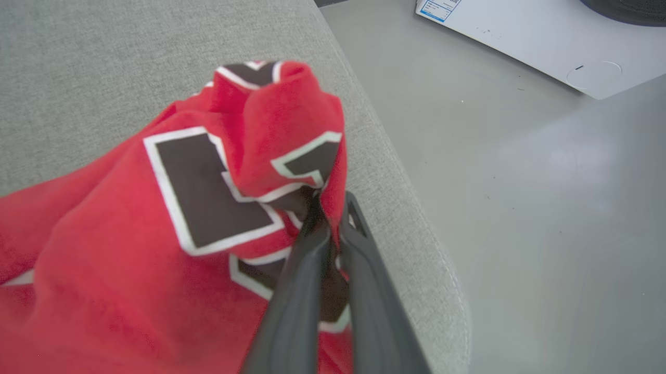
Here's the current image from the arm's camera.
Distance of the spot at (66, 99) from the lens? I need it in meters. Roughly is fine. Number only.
0.14
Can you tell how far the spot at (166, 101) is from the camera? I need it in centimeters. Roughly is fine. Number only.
15
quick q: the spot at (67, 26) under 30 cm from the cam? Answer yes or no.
yes
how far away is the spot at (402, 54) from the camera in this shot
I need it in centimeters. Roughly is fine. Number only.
53
